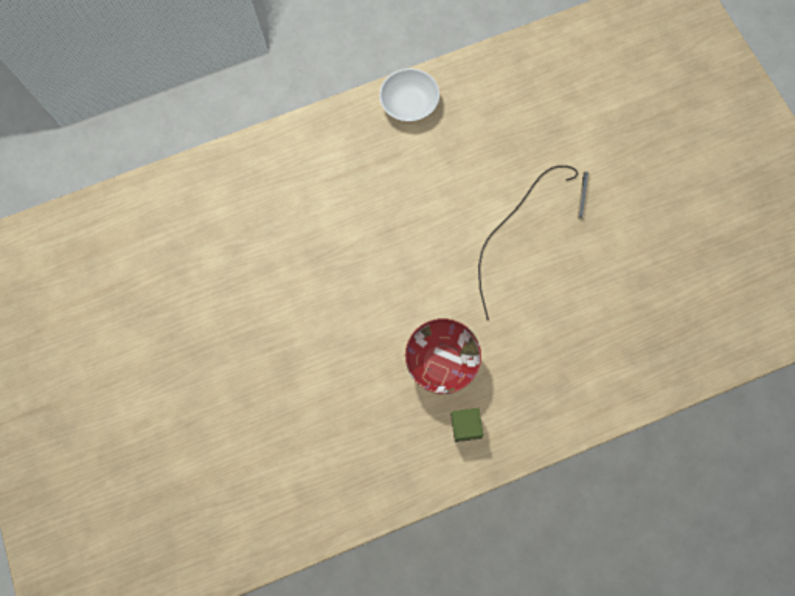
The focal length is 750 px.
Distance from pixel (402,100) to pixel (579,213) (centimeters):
34.7 centimeters
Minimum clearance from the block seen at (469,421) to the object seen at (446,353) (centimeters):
2.4 centimeters
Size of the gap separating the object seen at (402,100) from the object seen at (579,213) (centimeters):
25.8 centimeters
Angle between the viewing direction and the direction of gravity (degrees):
18°
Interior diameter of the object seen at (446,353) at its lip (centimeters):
10.6 centimeters
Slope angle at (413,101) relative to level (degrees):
0°
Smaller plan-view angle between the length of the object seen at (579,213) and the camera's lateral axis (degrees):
79°
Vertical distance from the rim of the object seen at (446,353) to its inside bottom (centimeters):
5.3 centimeters
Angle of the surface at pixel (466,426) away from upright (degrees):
90°
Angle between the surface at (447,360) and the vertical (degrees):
90°
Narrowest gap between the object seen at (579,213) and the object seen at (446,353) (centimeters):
26.3 centimeters
